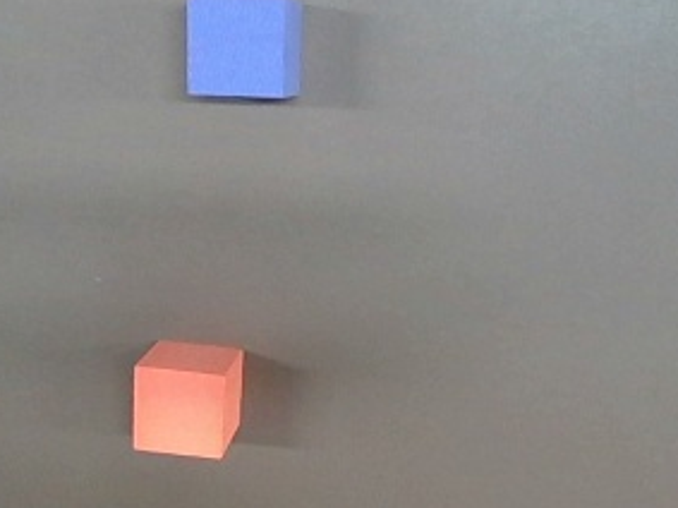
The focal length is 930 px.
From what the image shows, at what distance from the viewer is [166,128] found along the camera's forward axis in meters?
0.646

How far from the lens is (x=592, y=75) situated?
602 millimetres

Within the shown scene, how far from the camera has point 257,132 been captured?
0.638 meters

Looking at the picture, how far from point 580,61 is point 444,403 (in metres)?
0.253

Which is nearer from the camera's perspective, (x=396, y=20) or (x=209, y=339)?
(x=396, y=20)

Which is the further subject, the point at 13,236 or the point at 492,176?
the point at 13,236

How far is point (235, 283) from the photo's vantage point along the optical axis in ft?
2.171

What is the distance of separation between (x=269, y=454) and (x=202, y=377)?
0.346ft

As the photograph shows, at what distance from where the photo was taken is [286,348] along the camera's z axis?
66.6 cm

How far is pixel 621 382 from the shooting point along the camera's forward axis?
0.639 m

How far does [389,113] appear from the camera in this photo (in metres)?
0.624

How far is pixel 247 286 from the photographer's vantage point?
66.1cm

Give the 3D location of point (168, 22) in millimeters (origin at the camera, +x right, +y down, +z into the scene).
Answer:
(-114, -155, 631)

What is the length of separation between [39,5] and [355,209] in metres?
0.256

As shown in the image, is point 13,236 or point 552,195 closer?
point 552,195

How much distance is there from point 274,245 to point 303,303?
4.5 centimetres

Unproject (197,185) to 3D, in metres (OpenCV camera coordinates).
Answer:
(-0.098, -0.047, 0.651)

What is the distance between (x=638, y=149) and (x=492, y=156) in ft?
0.312

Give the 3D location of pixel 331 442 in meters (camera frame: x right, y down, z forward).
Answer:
(-0.005, 0.138, 0.676)

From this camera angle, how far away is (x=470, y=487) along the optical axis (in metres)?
0.670

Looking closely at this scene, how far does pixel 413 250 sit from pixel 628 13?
207 mm
